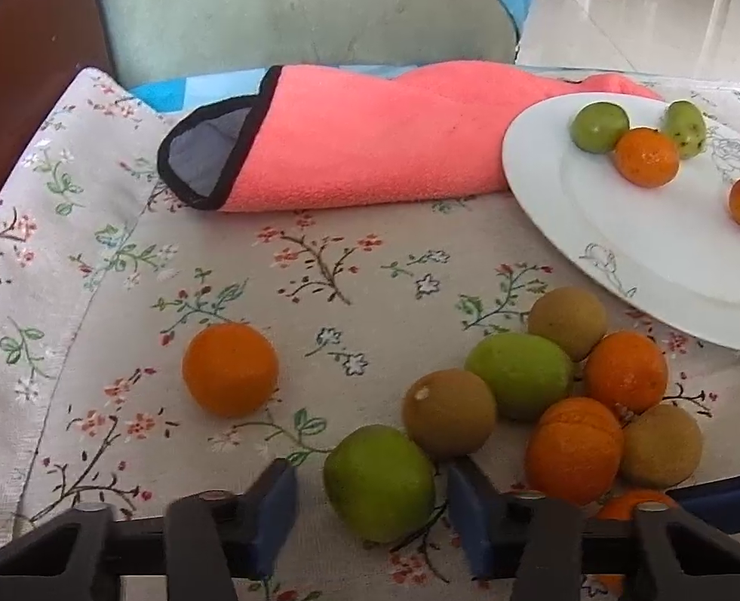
[request] Is the gap between the camera and the spot at (222, 183) smaller than 300 mm? Answer in JSON.
[reply] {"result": true}
[request] how about the spot at (386, 154), is it farther than 210 mm from the camera
Answer in JSON.
[reply] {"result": true}
[request] I'd like the distance from the camera to the spot at (392, 34). Give it in millimetres. Answer in JSON.
[reply] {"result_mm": 389}
[request] Which is nearer to us in this shot, the spot at (152, 332) or the spot at (737, 452)? Answer in JSON.
[reply] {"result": "spot at (737, 452)"}
[request] The spot at (68, 344) is less than 400 mm from camera, true? Answer in JSON.
[reply] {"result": true}
